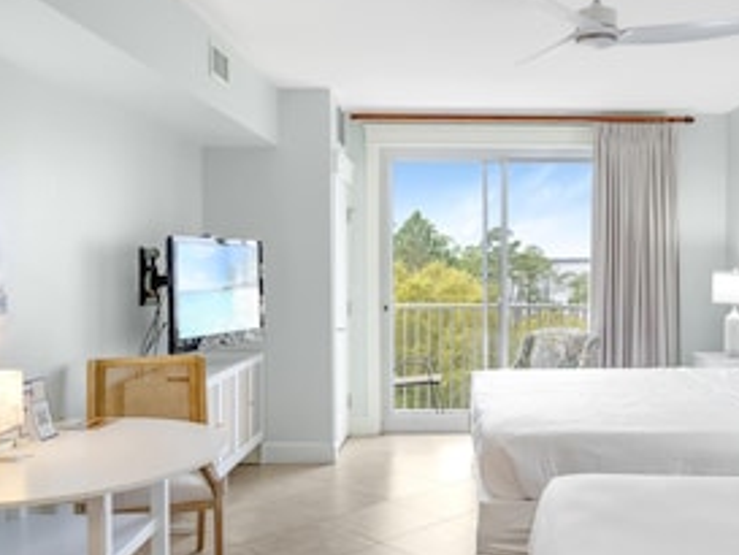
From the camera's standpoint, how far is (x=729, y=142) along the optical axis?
17.9 feet

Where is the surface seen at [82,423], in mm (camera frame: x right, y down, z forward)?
(-1131, 596, 3337)

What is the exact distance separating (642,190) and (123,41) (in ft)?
12.8

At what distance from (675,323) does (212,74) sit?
12.2 feet

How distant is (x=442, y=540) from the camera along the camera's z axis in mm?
3698

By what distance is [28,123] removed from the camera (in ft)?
11.2

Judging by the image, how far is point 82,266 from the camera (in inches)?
152

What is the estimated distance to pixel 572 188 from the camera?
579 centimetres

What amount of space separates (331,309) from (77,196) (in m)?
1.83

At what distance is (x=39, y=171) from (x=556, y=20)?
238 cm

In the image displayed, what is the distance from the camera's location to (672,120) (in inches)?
214

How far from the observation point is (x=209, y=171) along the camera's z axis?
529cm

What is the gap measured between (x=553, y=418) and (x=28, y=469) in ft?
6.63

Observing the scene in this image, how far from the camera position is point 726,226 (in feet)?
18.0

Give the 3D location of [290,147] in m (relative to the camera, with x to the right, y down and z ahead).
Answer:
(-0.47, -0.85, 5.15)

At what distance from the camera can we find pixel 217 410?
428 centimetres

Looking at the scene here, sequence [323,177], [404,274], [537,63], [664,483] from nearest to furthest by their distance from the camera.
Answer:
[664,483] → [537,63] → [323,177] → [404,274]

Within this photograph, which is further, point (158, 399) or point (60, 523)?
point (158, 399)

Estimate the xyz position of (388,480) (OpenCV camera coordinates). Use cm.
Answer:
(15, 125, 474)

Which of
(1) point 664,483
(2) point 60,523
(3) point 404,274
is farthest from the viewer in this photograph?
(3) point 404,274

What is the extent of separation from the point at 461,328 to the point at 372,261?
886mm

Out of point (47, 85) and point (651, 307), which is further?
point (651, 307)

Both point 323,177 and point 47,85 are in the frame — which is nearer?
point 47,85
